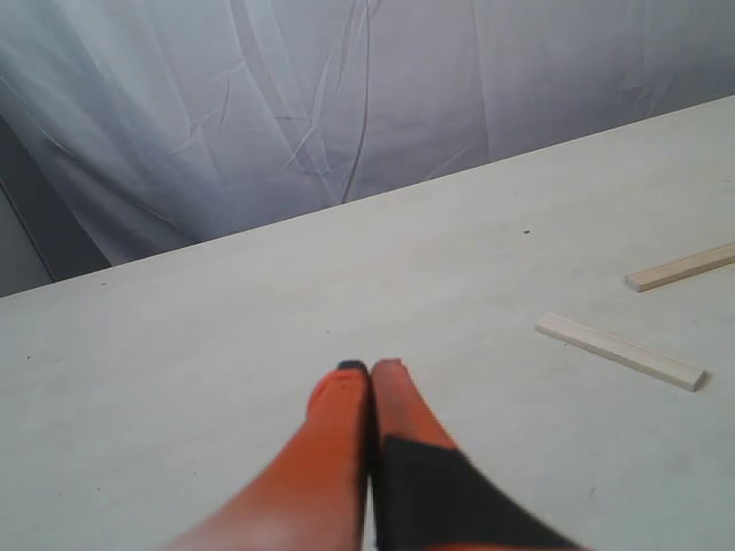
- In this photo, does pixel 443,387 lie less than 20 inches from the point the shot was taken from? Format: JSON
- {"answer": true}
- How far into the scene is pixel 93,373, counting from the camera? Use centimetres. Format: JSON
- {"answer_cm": 48.8}
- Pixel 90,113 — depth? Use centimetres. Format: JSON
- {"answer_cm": 77.7}
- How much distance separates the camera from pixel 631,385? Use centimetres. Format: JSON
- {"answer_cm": 35.7}
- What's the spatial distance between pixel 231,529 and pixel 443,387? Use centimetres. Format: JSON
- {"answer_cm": 33.8}
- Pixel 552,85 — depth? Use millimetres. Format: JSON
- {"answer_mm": 826}
